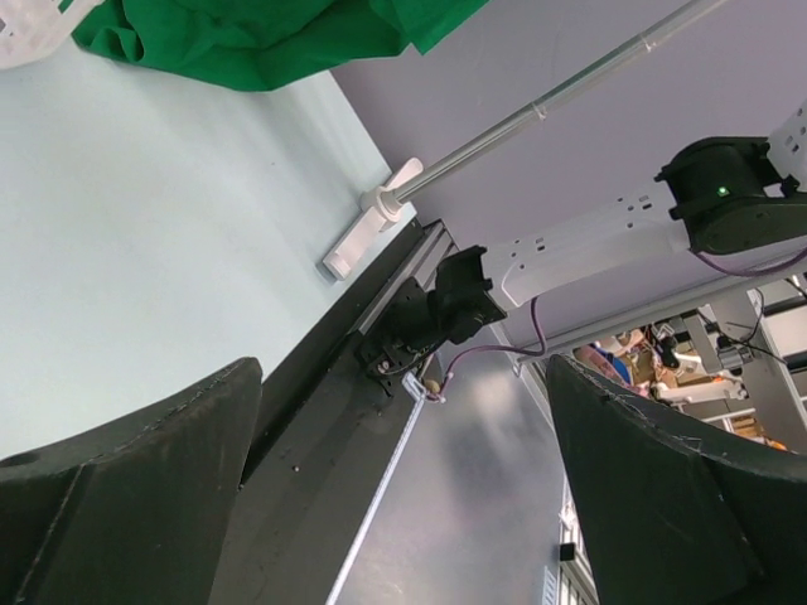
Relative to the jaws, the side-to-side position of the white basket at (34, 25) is 22.7 centimeters to the left.
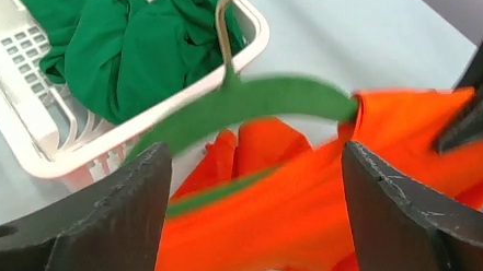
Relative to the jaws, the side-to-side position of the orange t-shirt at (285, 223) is 1.5 centimeters to the right.
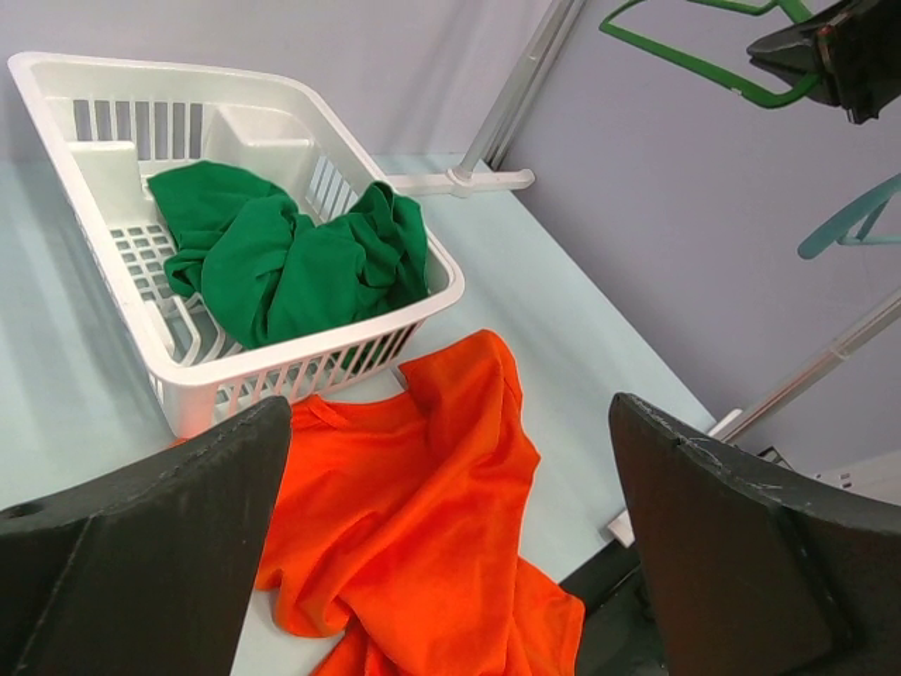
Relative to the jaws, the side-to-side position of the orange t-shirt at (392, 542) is 5.2 centimeters to the left.
